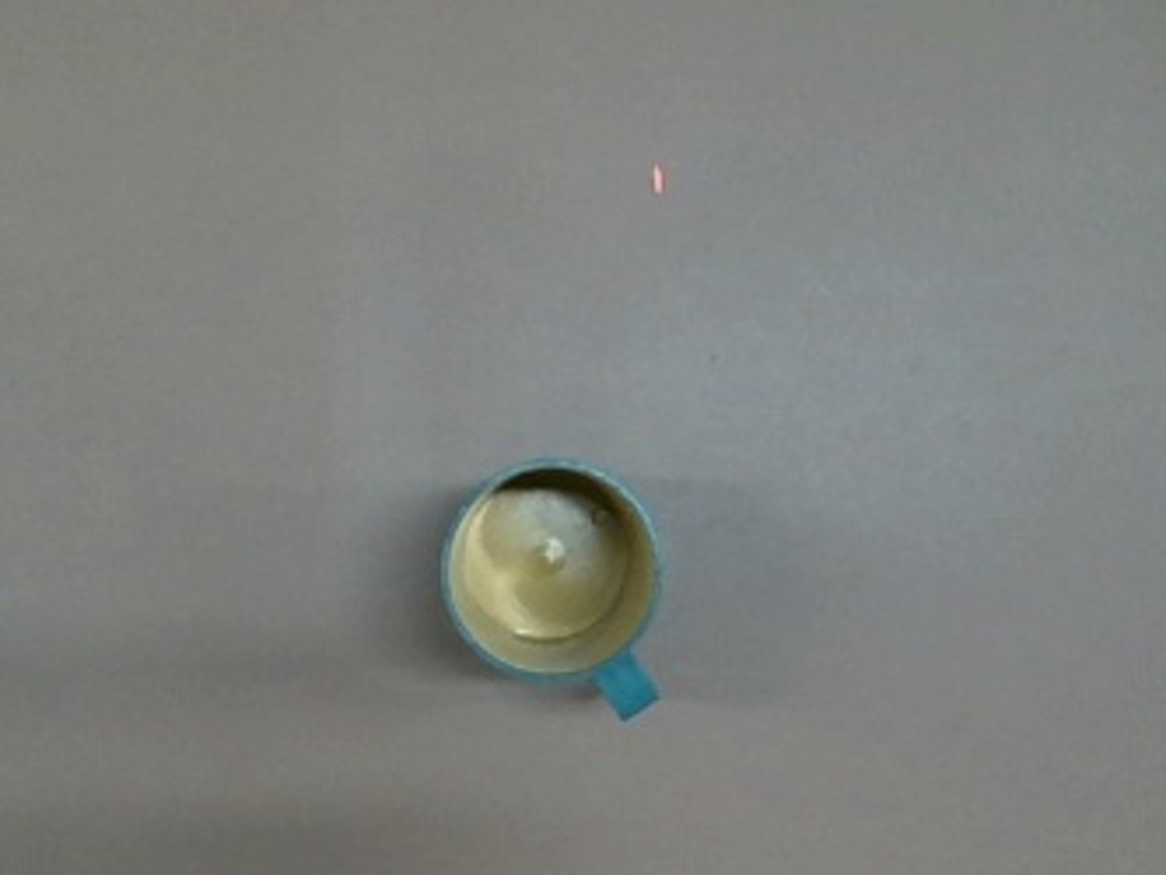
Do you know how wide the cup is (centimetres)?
9.1 cm
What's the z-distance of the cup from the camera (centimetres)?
58.6 cm
